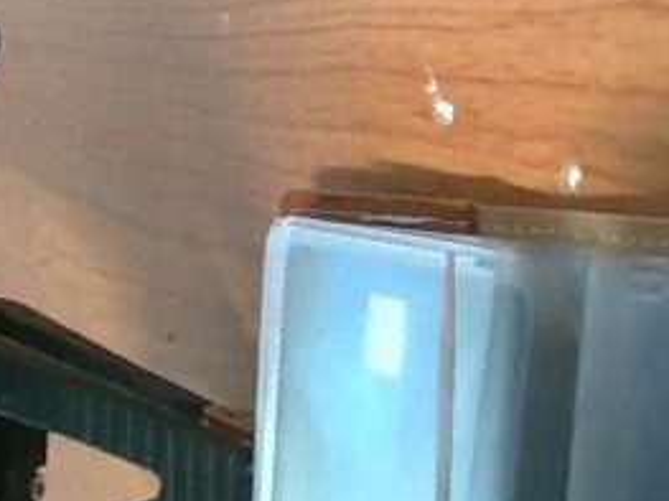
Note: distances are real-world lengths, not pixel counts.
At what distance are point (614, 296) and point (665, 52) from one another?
0.030 m

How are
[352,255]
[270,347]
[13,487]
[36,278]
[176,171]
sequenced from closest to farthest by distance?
1. [352,255]
2. [270,347]
3. [13,487]
4. [176,171]
5. [36,278]

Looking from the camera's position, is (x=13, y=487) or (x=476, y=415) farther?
(x=13, y=487)

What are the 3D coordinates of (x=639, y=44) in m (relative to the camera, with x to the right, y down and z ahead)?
(0.036, -0.024, 0.116)

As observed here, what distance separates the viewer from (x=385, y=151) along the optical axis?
166 mm

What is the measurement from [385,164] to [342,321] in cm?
3.3

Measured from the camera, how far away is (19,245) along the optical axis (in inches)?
16.64

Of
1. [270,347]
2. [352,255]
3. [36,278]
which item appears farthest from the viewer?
[36,278]

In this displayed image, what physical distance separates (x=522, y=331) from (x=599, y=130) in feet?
0.096

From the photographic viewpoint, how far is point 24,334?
0.207m

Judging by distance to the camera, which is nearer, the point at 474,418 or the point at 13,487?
the point at 474,418

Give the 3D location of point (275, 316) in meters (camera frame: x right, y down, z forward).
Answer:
(-0.009, 0.011, 0.160)

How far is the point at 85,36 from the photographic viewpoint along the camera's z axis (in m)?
0.334

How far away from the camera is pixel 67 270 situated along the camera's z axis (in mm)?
355

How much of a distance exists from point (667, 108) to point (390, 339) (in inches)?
1.82

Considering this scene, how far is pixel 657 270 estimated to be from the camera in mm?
97

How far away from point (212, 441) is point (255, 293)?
49mm

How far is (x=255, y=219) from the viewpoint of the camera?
0.696 feet

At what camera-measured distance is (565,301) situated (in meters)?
0.108

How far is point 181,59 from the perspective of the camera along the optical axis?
10.00 inches

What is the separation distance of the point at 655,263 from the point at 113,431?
0.104m

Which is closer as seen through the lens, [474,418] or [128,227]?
[474,418]

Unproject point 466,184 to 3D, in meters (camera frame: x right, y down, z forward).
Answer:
(0.020, -0.009, 0.146)
